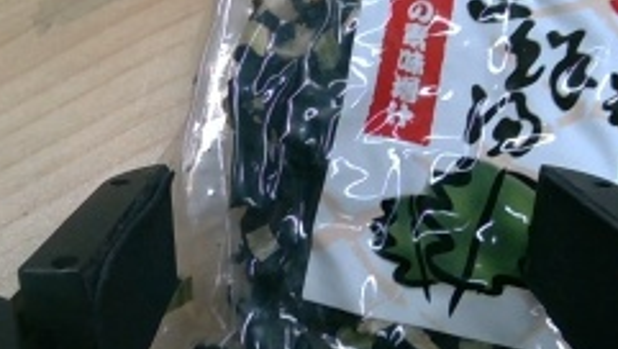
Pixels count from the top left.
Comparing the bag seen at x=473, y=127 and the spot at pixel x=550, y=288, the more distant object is the bag seen at x=473, y=127.
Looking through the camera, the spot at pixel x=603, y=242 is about 7.3 cm away.
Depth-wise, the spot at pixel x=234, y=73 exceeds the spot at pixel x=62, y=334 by 5.5 cm.
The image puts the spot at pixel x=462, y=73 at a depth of 11.4 cm.
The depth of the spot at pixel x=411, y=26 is 11.5 cm.
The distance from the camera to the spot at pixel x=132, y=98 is 13.3 cm.
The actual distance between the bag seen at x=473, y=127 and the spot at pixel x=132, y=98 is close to 7.9 cm.
